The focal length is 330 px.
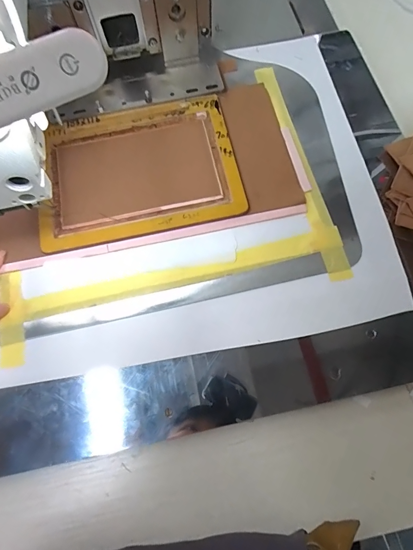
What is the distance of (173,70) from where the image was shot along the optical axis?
16.71 inches

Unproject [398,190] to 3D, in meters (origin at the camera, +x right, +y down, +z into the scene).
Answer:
(0.205, -0.090, 0.356)

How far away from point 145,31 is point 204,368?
38.9 cm

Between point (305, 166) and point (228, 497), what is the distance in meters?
0.349

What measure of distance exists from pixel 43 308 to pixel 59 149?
0.644 feet

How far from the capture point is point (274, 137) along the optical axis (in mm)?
400

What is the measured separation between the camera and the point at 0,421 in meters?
0.308

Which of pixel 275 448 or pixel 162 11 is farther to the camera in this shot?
pixel 162 11

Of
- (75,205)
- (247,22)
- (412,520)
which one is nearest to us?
(412,520)

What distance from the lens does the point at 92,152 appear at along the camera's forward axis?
0.404 meters

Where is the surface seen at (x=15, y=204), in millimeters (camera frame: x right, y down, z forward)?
(-166, -61, 290)

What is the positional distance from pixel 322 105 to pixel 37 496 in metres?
0.521

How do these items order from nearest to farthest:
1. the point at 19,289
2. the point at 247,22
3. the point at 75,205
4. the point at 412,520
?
the point at 412,520 < the point at 19,289 < the point at 75,205 < the point at 247,22

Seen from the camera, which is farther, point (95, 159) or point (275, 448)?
point (95, 159)

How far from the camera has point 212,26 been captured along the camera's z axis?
0.399m

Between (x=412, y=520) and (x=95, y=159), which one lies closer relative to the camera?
(x=412, y=520)

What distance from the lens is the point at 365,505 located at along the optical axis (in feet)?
0.965

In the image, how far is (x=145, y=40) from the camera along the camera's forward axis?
0.402 metres

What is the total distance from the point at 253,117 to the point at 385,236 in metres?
0.209

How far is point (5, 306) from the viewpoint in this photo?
34.1 centimetres

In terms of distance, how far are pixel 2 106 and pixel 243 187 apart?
0.830 feet

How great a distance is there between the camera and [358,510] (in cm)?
29.2

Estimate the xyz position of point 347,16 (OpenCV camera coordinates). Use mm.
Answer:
(206, -378, 487)
